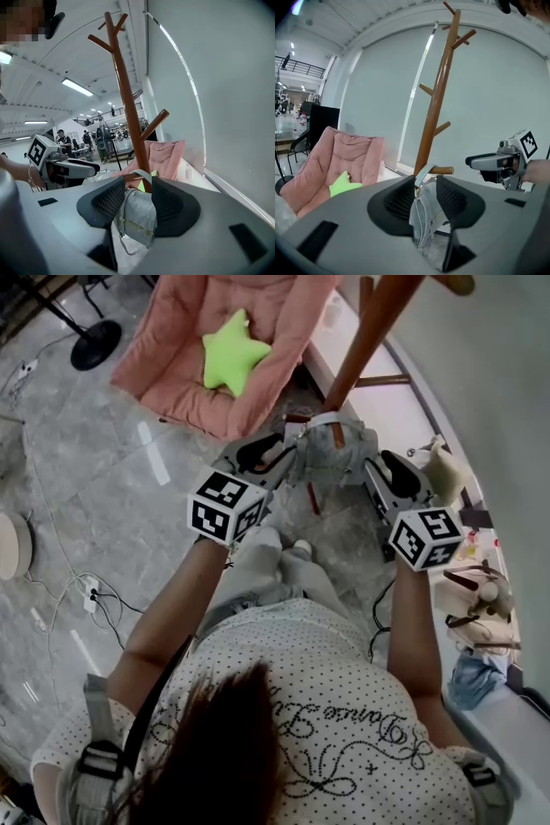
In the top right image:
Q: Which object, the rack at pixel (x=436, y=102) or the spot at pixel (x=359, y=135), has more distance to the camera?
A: spot at pixel (x=359, y=135)
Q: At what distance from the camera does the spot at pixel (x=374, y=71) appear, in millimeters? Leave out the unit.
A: 996
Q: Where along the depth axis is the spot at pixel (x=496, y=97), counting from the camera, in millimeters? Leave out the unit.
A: 413
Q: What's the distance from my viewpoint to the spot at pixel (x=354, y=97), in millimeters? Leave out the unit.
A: 1230
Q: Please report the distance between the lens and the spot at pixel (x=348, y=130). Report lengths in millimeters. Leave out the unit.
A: 1333
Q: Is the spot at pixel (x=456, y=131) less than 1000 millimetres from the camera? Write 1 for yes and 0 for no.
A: 1
